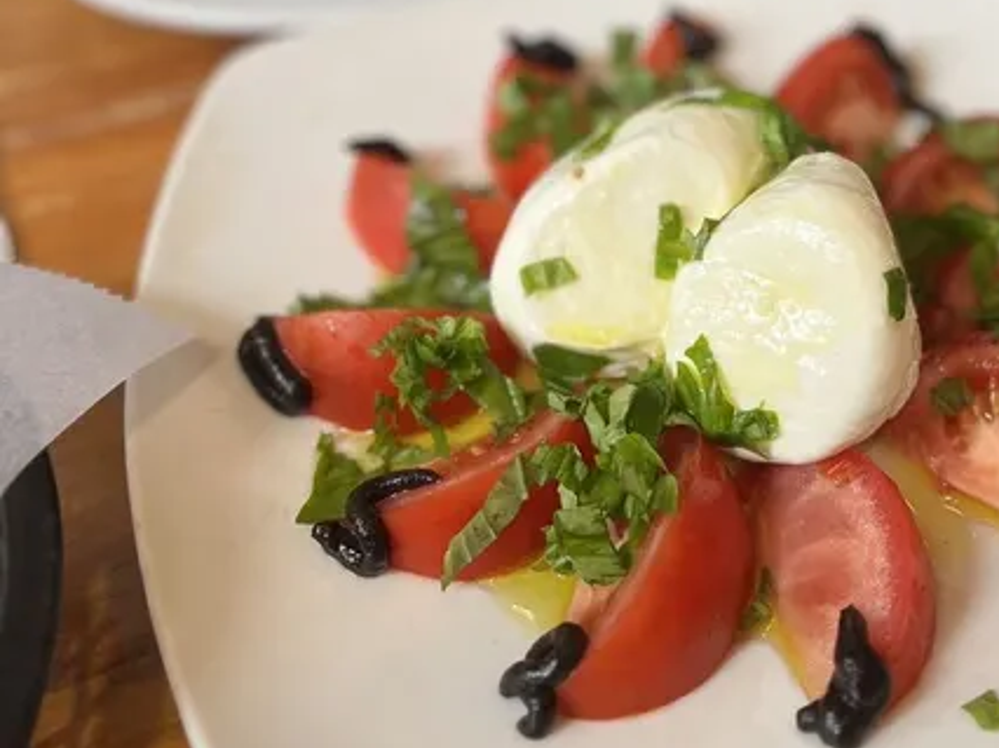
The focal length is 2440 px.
Q1. how wide would u say the fresh mozzarella ball at 803,308 is
A1. It's about 2.3 inches across.

Q2. please estimate depth for the dark balsamic reduction at 850,688
A2. Maybe 18.1 inches.

Q3. How far are the fresh mozzarella ball at 803,308 and the dark balsamic reduction at 850,688 from each other?
A3. It's about 3.0 inches.

